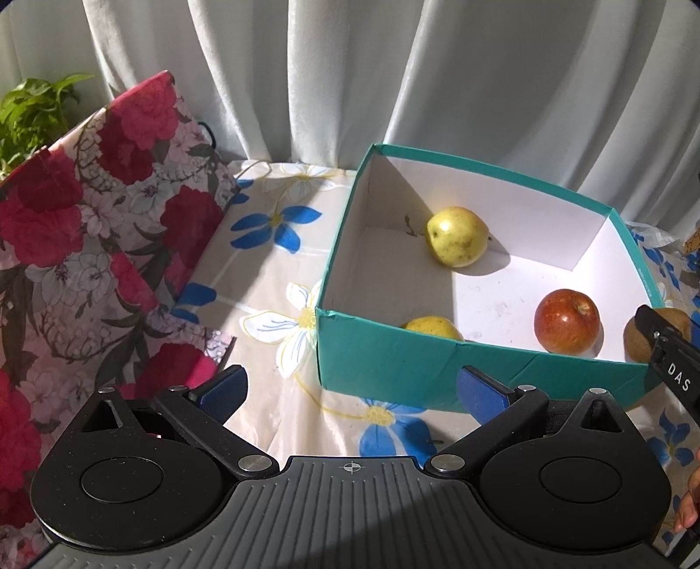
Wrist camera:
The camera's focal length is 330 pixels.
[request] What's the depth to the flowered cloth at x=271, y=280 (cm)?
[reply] about 32.2cm
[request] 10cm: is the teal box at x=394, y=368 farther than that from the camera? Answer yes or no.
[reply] yes
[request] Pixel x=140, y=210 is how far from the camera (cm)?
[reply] about 26.7cm
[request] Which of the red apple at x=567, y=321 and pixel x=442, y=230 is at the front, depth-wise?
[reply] the red apple at x=567, y=321
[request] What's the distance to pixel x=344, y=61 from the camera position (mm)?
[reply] about 321mm
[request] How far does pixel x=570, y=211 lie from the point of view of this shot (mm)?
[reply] about 294mm
